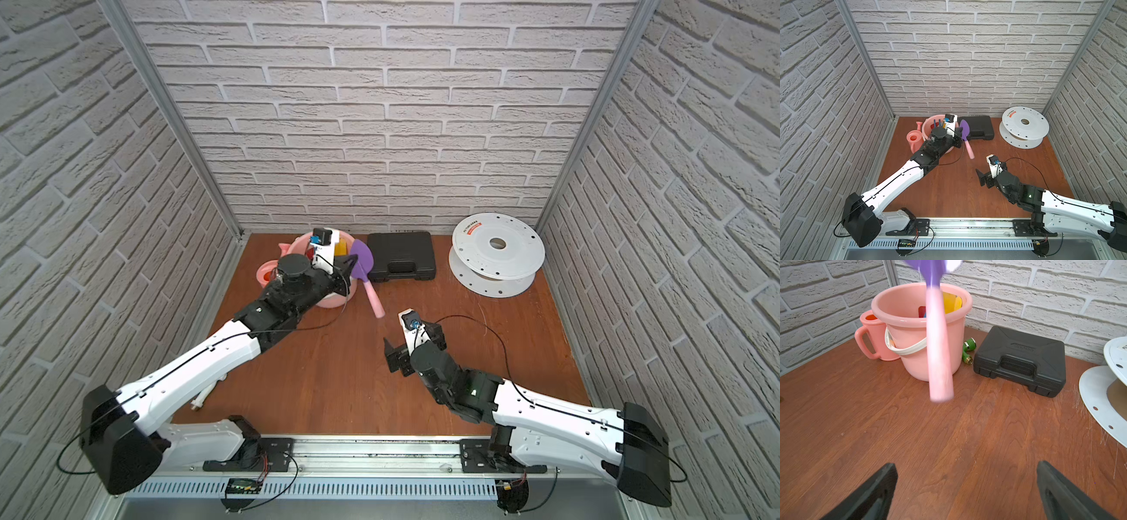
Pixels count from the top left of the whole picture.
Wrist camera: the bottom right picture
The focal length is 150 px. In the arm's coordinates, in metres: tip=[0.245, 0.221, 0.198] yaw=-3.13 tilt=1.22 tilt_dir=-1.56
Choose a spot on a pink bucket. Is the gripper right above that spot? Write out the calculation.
Pink bucket: at (922, 352)
Where the gripper would land: (967, 509)
Gap right in the picture ≈ -0.106 m
Gap up in the picture ≈ 0.250 m
Picture right, in the arm's axes = (cos(yaw), sin(yaw)) = (cos(-3.13), sin(-3.13)) = (-1.000, -0.012)
Picture up, in the arm's axes = (-sin(yaw), cos(yaw)) = (0.012, -1.000)
Move = gap right × picture right + gap up × picture up = -0.106 × (-1.000, -0.012) + 0.250 × (0.012, -1.000) = (0.109, -0.249) m
New position = tip + move = (0.245, 0.221) + (0.109, -0.249) = (0.354, -0.028) m
Distance to move = √(0.109² + (-0.249)²) = 0.272 m
Lined up (within 0.02 m)? 0.272 ≥ 0.02, so no
